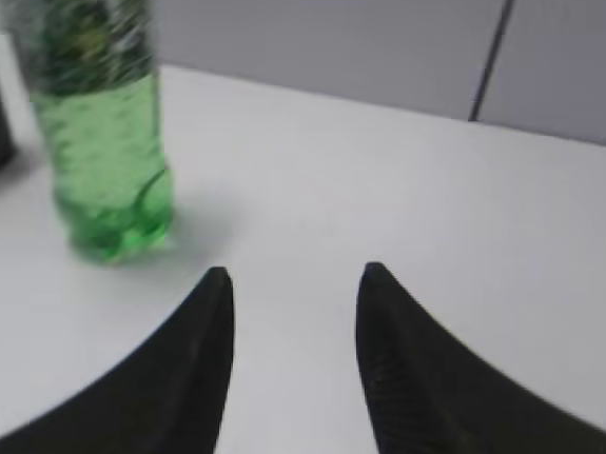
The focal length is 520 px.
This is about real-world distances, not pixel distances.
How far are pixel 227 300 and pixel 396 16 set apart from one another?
0.31m

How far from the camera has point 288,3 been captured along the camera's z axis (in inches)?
15.24

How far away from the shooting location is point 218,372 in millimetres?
106

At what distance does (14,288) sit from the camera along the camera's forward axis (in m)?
0.26

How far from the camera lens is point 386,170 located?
338mm

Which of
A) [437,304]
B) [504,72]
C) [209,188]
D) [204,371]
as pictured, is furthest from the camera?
[504,72]

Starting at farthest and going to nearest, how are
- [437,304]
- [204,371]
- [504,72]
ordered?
[504,72]
[437,304]
[204,371]

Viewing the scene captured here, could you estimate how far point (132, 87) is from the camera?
0.724 feet

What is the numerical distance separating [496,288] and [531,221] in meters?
0.06

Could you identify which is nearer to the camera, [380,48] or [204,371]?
[204,371]

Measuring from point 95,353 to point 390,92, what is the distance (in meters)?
0.28

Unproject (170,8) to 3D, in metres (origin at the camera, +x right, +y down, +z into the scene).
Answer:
(-0.111, -0.183, 0.427)

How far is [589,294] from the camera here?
26.0 centimetres

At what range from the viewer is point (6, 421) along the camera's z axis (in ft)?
0.68

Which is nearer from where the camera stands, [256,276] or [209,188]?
[256,276]

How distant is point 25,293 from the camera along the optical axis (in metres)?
0.26

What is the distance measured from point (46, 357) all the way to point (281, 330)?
0.338 feet

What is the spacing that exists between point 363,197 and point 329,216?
28 mm

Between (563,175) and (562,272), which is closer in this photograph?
(562,272)

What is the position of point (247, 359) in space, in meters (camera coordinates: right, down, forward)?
(-0.024, 0.058, 0.230)

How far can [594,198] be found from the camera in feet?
1.04

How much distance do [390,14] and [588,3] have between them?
0.408ft

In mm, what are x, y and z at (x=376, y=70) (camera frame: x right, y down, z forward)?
(57, -121, 392)
